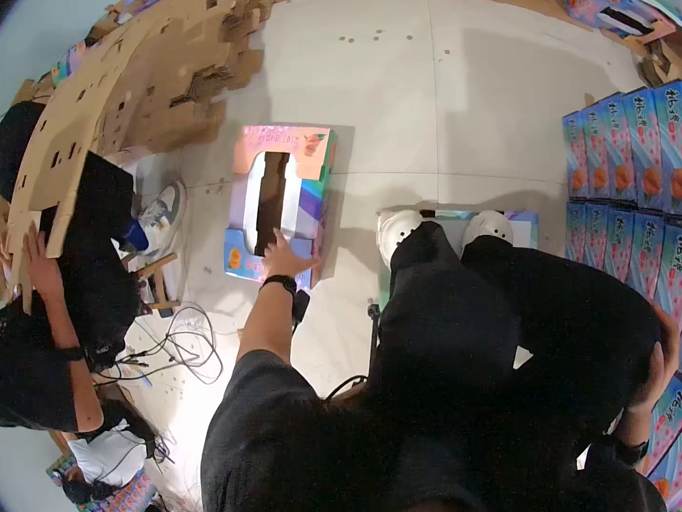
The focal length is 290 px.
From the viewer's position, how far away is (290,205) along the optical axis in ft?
2.237

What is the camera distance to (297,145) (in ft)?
2.150

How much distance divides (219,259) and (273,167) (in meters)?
0.330

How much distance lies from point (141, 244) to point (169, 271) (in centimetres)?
17.0

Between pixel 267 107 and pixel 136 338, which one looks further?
pixel 136 338

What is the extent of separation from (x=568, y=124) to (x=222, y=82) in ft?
3.328

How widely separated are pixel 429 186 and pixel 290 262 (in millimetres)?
404

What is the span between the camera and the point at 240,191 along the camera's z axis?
0.702 metres

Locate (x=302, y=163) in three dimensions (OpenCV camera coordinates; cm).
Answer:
(-9.3, -21.5, 65.8)

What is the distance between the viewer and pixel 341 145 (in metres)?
0.730

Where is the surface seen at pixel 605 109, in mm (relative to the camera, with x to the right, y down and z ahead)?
(577, -343, 379)

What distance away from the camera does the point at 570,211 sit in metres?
0.633

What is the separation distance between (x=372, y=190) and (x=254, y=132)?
1.127 ft

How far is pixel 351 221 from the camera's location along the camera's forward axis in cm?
76.5

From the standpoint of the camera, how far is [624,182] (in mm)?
388

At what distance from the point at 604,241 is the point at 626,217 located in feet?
0.343

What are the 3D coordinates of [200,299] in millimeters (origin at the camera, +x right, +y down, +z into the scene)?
(-475, 140, 890)

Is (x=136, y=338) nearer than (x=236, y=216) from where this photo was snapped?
No

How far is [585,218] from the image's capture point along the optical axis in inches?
21.95

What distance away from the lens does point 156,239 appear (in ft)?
2.642
